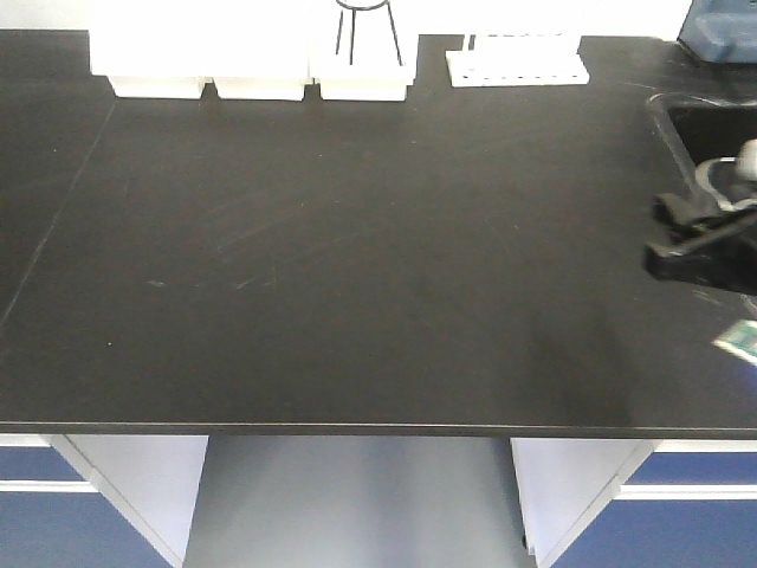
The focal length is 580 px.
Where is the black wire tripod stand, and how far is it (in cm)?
(392, 23), 101.5 cm
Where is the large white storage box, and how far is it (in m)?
(127, 38), 0.927 m
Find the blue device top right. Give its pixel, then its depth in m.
(712, 30), 0.954 m
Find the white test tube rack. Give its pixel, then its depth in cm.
(495, 59), 93.5 cm
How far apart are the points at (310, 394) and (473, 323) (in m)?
0.192
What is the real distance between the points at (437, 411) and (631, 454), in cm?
29.7
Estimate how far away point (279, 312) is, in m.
0.644
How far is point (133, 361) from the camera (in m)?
0.609
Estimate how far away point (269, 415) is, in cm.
56.5
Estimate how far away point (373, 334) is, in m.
0.628
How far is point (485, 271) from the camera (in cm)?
68.0
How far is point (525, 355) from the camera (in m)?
0.608
